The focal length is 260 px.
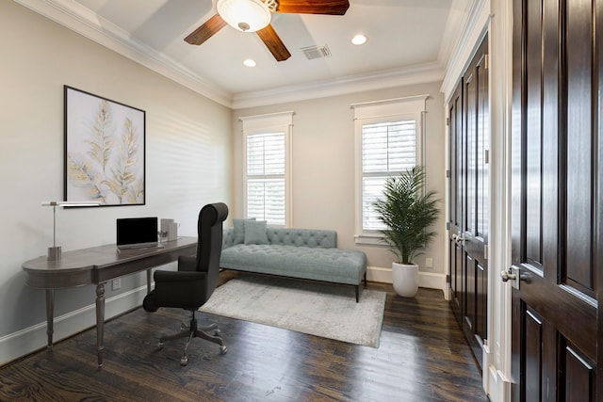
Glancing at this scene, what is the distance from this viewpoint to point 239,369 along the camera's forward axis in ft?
6.43

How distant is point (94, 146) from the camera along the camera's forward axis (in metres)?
2.64

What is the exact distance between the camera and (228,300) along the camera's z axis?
3219 millimetres

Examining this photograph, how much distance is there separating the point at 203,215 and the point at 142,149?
1774 millimetres

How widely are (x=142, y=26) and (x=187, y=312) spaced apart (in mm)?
3106

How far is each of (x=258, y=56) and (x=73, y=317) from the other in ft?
11.3

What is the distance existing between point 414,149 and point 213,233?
2.98 metres

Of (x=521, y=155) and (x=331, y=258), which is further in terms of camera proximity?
(x=331, y=258)

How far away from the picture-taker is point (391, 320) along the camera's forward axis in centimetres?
273

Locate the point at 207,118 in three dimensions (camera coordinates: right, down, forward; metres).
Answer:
(-1.52, -1.34, 4.22)

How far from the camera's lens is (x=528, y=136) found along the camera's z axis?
47.8 inches

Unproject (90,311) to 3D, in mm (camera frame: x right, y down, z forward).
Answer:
(-2106, 1102, 2609)

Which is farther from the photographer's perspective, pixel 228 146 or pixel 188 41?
pixel 228 146

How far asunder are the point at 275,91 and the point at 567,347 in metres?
4.38

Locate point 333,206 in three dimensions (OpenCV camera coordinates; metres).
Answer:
(0.50, 0.09, 4.16)

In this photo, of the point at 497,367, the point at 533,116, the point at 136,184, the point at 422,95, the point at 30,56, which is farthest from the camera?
the point at 422,95

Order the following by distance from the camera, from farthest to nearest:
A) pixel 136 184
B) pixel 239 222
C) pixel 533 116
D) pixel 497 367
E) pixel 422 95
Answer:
pixel 239 222
pixel 422 95
pixel 136 184
pixel 497 367
pixel 533 116

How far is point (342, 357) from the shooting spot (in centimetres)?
211

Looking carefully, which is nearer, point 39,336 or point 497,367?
point 497,367

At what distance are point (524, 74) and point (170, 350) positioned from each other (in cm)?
302

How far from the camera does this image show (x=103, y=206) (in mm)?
2744

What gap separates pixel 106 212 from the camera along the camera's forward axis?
2.78 meters

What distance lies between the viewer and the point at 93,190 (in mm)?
2645
